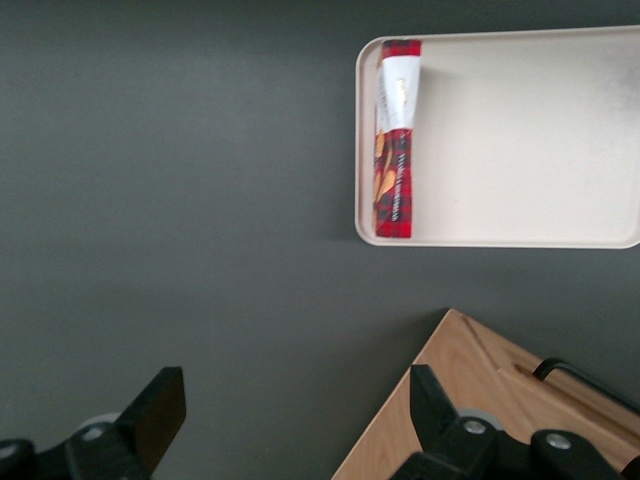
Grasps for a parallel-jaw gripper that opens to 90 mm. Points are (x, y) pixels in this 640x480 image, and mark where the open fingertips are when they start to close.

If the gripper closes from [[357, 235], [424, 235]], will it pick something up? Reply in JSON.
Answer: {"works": false, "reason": "off_balance"}

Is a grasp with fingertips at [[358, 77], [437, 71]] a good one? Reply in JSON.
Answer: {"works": false, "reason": "off_balance"}

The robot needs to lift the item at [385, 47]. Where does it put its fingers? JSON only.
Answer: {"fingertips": [[370, 148], [419, 148]]}

